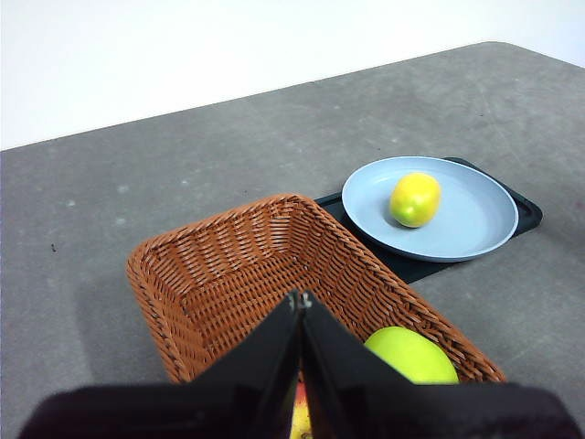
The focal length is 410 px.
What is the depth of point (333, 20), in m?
0.81
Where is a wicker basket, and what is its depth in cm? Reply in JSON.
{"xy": [207, 278], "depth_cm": 42.1}
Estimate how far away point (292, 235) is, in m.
0.45
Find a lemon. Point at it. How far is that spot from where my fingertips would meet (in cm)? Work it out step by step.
Where the fingertips would meet: at (299, 303), depth ≈ 13.3 cm
Lemon: at (415, 198), depth ≈ 46.2 cm
Forward = object depth - fingertip depth = 46.2 - 13.3 = 32.9 cm
Right of the fingertips ≈ 12.9 cm
Down from the fingertips ≈ -5.0 cm
Straight-line distance = √(forward² + right² + down²) = √(32.9² + 12.9² + (-5.0)²) = 35.7 cm
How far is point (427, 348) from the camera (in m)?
0.28
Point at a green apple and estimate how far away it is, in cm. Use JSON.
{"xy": [403, 347], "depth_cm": 28.1}
